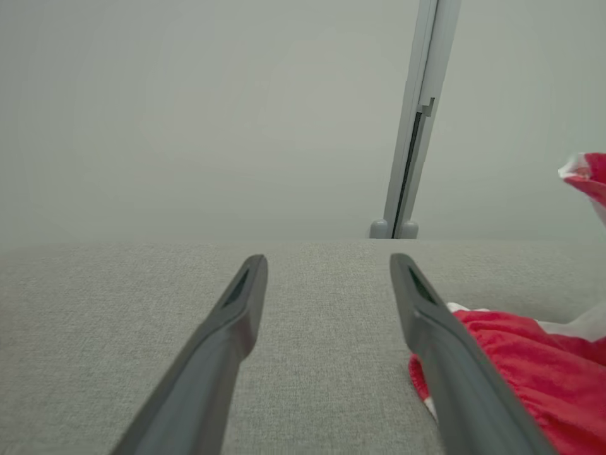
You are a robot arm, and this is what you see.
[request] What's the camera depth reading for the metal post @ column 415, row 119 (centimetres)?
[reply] 61.4
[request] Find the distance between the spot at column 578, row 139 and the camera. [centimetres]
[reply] 60.1
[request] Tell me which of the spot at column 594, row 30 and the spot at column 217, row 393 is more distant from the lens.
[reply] spot at column 594, row 30
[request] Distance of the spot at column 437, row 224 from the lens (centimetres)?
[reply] 71.3
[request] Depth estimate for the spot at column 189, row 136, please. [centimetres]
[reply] 62.5
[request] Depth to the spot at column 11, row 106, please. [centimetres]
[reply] 59.8
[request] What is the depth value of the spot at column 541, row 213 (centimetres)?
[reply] 68.7
